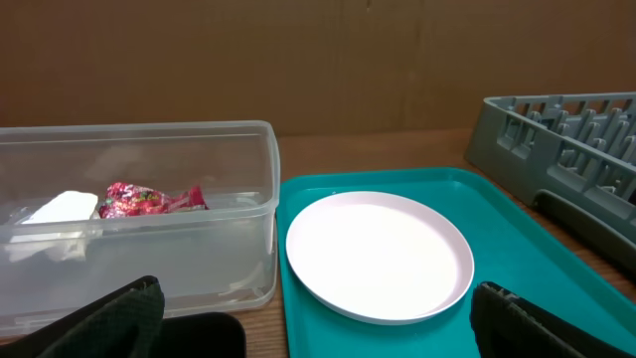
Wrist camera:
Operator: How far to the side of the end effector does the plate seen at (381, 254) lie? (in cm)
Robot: 6.5 cm right
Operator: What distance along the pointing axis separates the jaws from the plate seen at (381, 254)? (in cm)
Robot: 20.0 cm
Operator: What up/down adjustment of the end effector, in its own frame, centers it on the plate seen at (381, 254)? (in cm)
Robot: 14.7 cm down
